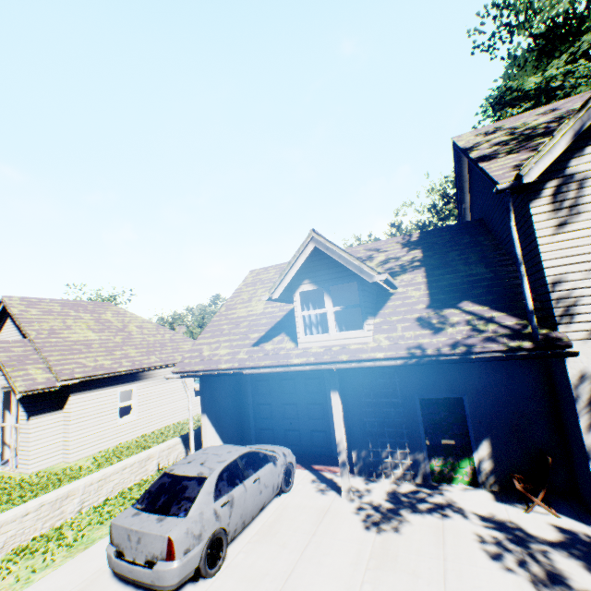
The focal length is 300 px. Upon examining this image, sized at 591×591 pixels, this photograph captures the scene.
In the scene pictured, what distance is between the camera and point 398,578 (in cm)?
492

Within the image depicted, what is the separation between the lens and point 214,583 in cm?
523

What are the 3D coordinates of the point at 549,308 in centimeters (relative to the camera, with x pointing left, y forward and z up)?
(-534, 620, -28)

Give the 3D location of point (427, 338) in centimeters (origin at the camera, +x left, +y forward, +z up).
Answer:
(-317, 712, -103)

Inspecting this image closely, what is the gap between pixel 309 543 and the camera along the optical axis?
19.6ft

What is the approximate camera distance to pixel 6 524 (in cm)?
679

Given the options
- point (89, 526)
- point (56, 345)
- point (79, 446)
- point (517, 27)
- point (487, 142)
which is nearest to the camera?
point (89, 526)

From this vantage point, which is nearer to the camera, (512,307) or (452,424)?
(512,307)

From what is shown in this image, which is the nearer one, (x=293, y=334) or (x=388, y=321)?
(x=388, y=321)

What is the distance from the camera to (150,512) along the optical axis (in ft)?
18.3

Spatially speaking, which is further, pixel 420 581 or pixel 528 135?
pixel 528 135

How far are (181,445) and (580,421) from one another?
39.2 feet

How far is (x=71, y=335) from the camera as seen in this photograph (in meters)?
15.1

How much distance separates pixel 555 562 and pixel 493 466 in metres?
2.42

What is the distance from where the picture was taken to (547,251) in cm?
616

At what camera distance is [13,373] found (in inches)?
464

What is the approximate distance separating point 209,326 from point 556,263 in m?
10.7

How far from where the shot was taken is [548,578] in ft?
15.2

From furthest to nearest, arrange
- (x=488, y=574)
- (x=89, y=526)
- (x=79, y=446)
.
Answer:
(x=79, y=446) > (x=89, y=526) > (x=488, y=574)

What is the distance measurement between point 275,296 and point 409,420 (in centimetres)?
505

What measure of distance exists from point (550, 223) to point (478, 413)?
15.4ft

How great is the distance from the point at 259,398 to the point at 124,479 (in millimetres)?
4951

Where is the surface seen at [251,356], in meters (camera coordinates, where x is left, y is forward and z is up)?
(1.35, 9.06, -1.88)
